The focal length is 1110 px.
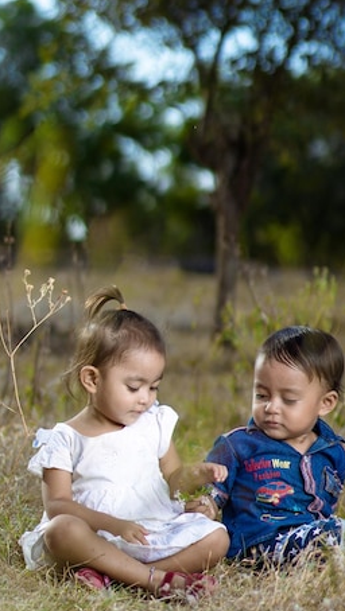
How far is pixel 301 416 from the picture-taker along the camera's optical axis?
133 inches

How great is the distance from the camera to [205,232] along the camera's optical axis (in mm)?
14560

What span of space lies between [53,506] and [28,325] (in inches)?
226

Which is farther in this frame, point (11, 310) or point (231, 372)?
point (231, 372)

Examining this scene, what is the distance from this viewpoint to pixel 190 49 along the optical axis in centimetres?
775

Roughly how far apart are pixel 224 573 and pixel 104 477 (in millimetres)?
454

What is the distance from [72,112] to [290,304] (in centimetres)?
921

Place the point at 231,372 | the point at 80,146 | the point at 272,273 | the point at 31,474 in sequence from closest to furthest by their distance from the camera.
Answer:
1. the point at 31,474
2. the point at 231,372
3. the point at 272,273
4. the point at 80,146

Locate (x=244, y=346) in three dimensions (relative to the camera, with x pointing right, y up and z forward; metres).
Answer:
(0.35, -0.20, 5.31)

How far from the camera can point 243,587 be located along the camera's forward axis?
307 centimetres

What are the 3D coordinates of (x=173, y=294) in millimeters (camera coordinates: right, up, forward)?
(6, 105, 10158)

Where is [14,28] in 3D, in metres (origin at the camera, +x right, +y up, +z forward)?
(-2.47, 4.32, 17.37)

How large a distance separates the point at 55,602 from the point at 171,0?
18.0 ft

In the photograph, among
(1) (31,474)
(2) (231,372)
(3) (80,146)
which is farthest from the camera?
(3) (80,146)

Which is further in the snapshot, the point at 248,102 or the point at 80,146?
the point at 80,146

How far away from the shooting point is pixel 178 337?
324 inches

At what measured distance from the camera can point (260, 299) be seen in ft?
17.1

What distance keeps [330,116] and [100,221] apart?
2.56 metres

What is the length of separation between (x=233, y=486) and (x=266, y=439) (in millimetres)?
182

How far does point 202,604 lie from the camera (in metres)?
2.95

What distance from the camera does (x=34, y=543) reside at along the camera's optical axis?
3.23m

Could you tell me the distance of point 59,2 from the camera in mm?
8130

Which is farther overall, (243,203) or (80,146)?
(80,146)
